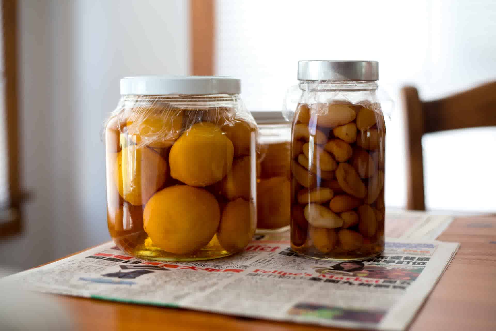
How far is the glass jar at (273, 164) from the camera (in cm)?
78.1
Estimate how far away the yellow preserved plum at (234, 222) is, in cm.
61.8
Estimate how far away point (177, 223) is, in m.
0.578
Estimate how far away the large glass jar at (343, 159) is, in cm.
59.6
